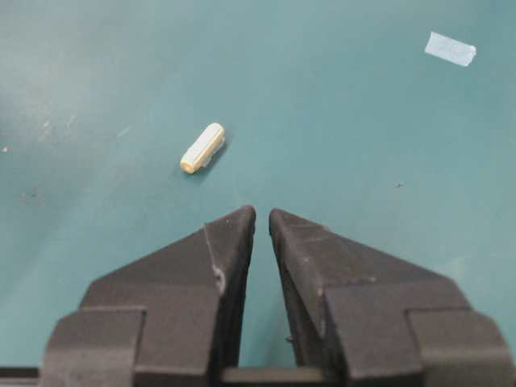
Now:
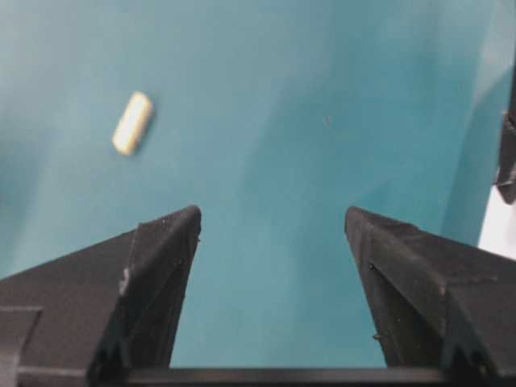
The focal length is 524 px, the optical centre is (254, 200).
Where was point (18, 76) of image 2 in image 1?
[94, 86]
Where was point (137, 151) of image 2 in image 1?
[200, 175]
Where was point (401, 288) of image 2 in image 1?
on the gripper
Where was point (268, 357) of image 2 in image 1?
out of view
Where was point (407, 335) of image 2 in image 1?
on the gripper
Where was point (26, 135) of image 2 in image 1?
[87, 138]
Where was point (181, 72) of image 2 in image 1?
[256, 115]
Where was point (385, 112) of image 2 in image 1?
[458, 189]
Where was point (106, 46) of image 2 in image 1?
[187, 79]
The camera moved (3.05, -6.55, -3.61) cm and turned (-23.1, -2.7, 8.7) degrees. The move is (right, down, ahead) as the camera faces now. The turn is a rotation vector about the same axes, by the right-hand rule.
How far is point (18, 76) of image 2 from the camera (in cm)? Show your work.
Match in image 1: (94, 86)
Lens distortion: small
Without the rotation = (94, 86) rotated by (23.1, 2.7, -8.7) degrees = (58, -136)
Disparity in y = -136 - 76 = -212 px
Pixels from centre = -136 - 200 = -336 px
Depth = (focal length * move down - pixels from centre * move ahead) / disparity = (524 * (-6.55) - (-336) * (-3.61)) / (-212) = (-3432.2 - 1212.96) / (-212) = -4645.16 / (-212) = 21.9 cm
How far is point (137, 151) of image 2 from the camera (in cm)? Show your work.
Match in image 1: (200, 175)
Lens distortion: small
Without the rotation = (200, 175) rotated by (23.1, 2.7, -8.7) degrees = (200, -44)
Disparity in y = -44 - 151 = -195 px
Pixels from centre = -44 - 200 = -244 px
Depth = (focal length * move down - pixels from centre * move ahead) / disparity = (524 * (-6.55) - (-244) * (-3.61)) / (-195) = (-3432.2 - 880.84) / (-195) = -4313.04 / (-195) = 22.1 cm
